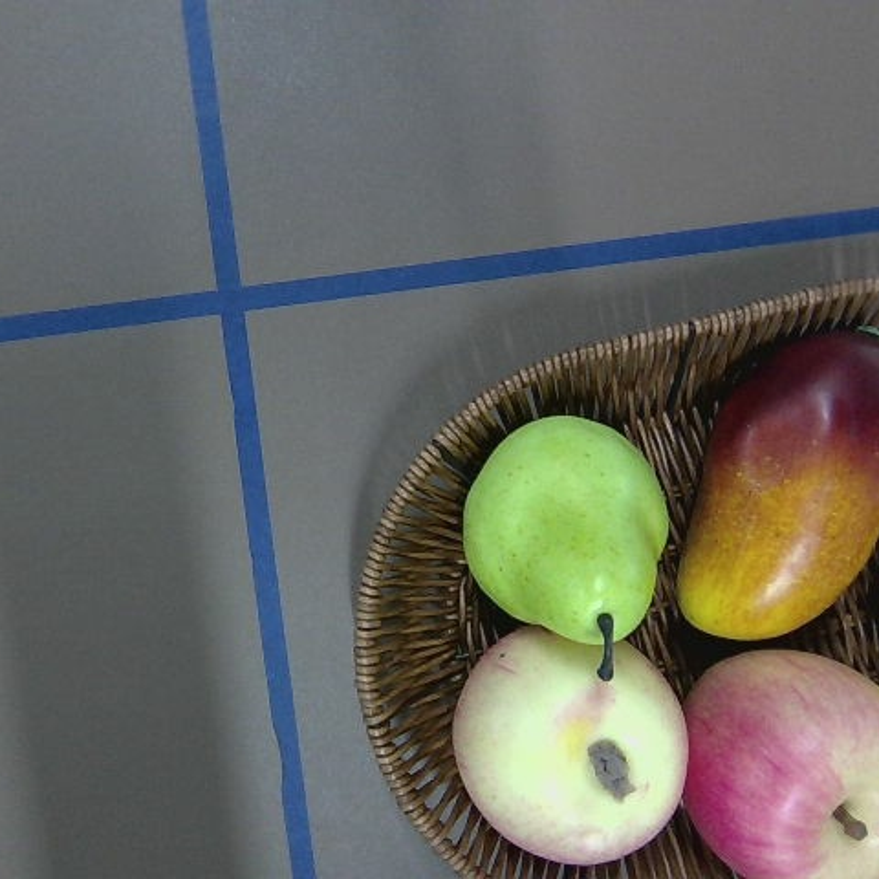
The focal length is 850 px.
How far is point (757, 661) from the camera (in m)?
0.308
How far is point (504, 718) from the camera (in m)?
0.290
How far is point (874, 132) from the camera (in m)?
0.352
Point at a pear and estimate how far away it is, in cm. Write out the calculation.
Position in the image: (564, 517)
Endpoints: (515, 616), (631, 443)
Apparent size = √((631 - 515)² + (616 - 443)²) = 208 px
Actual size ≈ 7.3 cm
Depth = focal length · actual size / apparent size = 850 · 7.3 / 208 = 29.8 cm
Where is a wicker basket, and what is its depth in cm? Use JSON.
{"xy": [654, 383], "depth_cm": 33.0}
